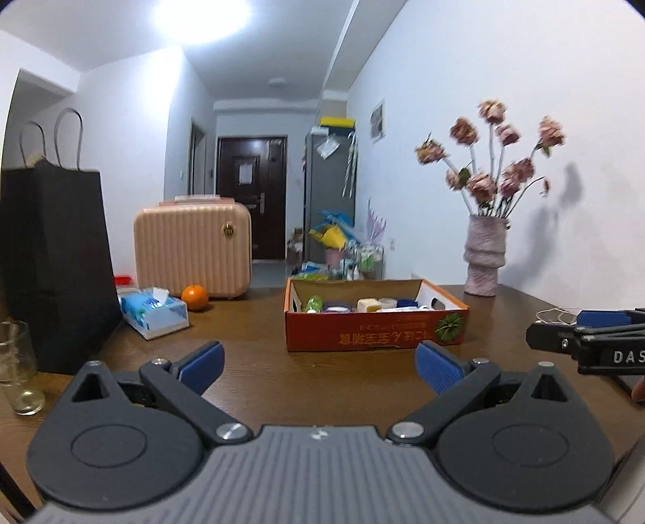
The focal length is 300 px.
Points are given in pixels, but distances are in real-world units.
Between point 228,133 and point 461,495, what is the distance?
520.2cm

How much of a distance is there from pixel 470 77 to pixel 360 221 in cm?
210.2

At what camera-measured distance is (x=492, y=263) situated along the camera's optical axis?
76.6 cm

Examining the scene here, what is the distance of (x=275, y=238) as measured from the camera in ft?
16.201

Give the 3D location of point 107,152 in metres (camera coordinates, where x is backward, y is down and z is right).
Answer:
(-2.322, -1.183, -2.169)

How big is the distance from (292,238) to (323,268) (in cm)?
166.5

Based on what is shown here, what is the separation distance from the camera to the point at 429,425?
0.061m

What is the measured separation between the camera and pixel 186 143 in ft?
10.064

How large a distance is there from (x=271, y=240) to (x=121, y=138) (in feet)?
9.800

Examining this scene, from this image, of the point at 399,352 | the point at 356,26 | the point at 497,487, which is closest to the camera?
the point at 497,487

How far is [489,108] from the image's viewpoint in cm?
59.3

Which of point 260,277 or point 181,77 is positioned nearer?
point 181,77

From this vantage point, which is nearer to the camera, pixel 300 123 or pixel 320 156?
pixel 320 156

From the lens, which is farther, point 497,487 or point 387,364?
point 387,364

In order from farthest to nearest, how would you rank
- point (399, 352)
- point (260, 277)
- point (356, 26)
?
point (260, 277)
point (356, 26)
point (399, 352)

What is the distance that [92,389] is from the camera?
69 millimetres

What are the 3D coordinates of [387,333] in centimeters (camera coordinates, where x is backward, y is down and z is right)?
(-48.2, 10.6, 10.9)

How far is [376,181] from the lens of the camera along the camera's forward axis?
99.73 inches

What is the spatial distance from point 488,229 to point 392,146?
1586mm

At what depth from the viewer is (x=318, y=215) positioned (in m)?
3.226

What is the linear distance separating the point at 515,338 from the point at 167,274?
2.641 ft

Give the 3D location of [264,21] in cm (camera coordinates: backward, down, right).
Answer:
(-200.1, -225.0, -51.3)

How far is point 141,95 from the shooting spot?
7.419 feet
